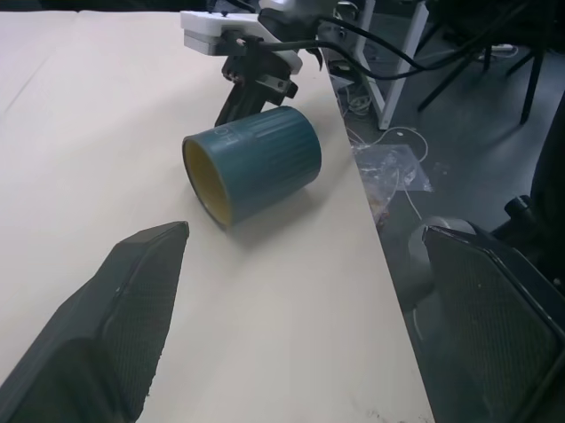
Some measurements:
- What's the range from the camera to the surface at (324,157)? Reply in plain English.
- From the lens, the surface at (324,157) is about 349 mm away.
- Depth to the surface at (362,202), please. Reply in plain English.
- Relative to the camera, the surface at (362,202) sits at a depth of 311 mm.
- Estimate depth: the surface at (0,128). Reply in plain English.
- As far as I can tell, the surface at (0,128) is 389 mm from the camera.
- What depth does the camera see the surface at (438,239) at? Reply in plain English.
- The distance from the camera to the surface at (438,239) is 94 mm.
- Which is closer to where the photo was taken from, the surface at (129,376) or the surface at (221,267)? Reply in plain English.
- In this photo, of the surface at (129,376) and the surface at (221,267), the one closer to the camera is the surface at (129,376).
